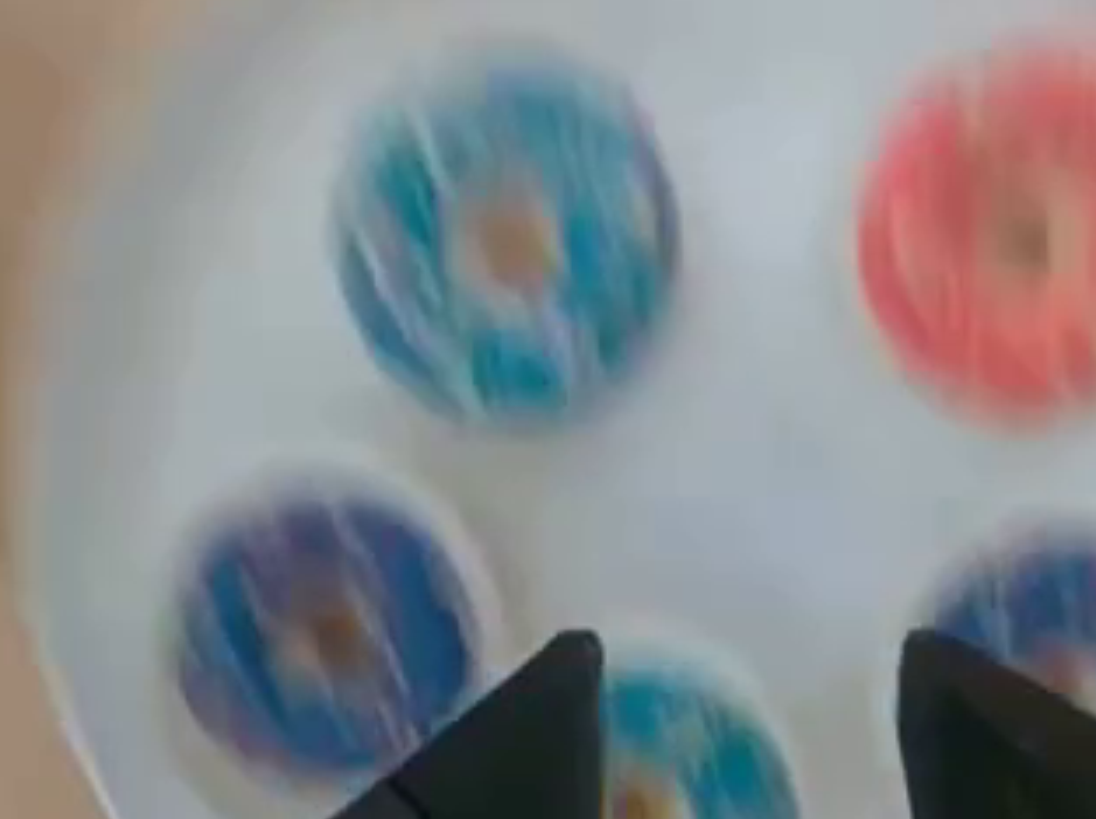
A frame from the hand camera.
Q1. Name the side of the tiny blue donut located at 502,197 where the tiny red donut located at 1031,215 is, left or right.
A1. right

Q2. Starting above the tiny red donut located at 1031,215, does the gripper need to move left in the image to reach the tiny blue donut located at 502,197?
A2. yes

